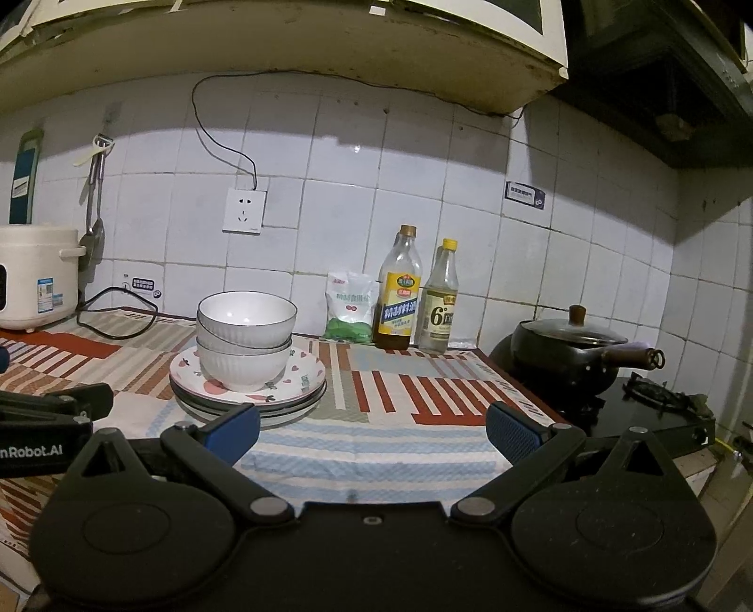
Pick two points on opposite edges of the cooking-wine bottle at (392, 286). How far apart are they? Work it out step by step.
Actual size ~ 8.2 cm
Opposite edges: (379, 285), (418, 289)
Apparent size = sqrt((418 - 379)**2 + (289 - 285)**2) = 39 px
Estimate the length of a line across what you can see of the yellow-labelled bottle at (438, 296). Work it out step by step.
Actual size ~ 7.2 cm
Opposite edges: (422, 293), (455, 299)
Apparent size = sqrt((455 - 422)**2 + (299 - 293)**2) = 34 px
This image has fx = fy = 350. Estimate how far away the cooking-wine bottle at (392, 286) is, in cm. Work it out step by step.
Depth = focal length * actual size / apparent size = 350 * 8.2 / 39 = 73.6 cm
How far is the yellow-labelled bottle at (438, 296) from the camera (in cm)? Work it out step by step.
Depth = focal length * actual size / apparent size = 350 * 7.2 / 34 = 74.1 cm
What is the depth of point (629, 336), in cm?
92.7
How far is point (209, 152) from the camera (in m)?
0.65
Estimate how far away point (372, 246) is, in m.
0.76
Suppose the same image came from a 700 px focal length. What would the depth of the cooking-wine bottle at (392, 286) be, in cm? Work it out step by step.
Depth = focal length * actual size / apparent size = 700 * 8.2 / 39 = 147.2 cm
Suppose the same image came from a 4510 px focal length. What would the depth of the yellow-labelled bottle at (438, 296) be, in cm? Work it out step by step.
Depth = focal length * actual size / apparent size = 4510 * 7.2 / 34 = 955.1 cm
